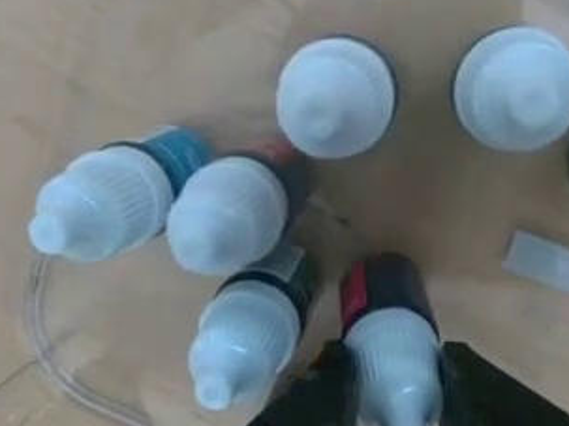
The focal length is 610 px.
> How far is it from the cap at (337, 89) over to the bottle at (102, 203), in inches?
1.6 inches
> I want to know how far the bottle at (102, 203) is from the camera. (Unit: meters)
0.096 meters
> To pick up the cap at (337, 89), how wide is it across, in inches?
0.7 inches
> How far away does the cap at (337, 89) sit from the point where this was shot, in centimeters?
8.5 centimeters
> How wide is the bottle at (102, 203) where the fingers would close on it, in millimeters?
17 millimeters
